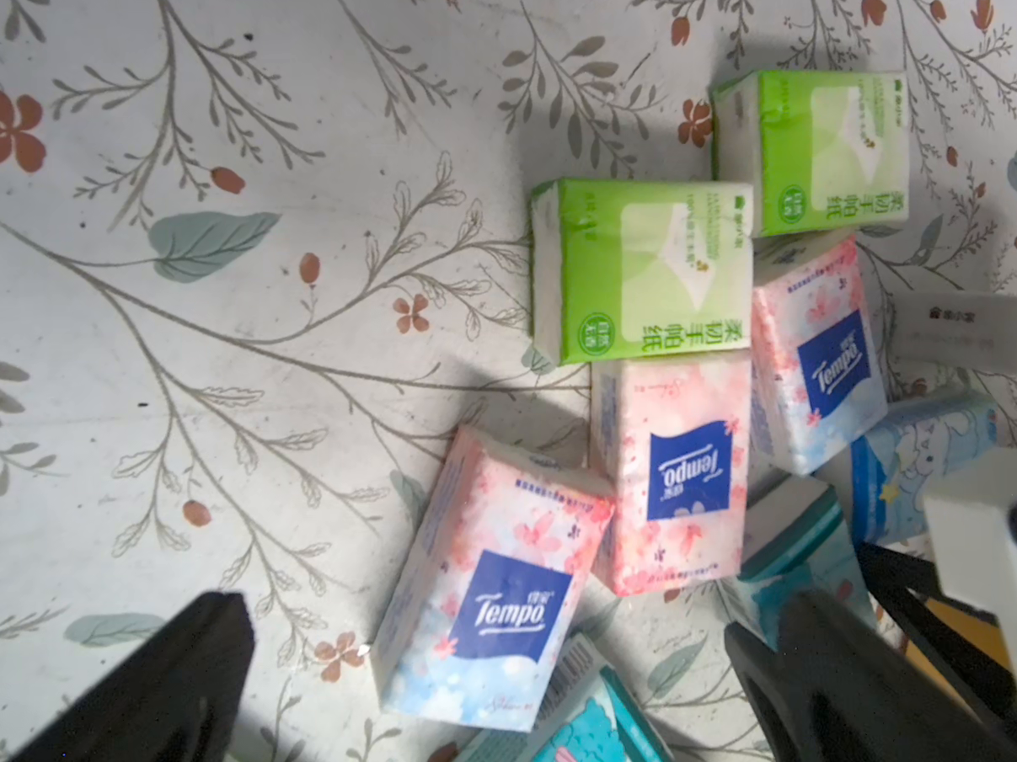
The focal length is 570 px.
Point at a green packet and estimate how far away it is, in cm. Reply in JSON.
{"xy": [811, 132], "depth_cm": 19.5}
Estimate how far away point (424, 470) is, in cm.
18.4
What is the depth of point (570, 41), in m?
0.191
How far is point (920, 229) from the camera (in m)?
0.263
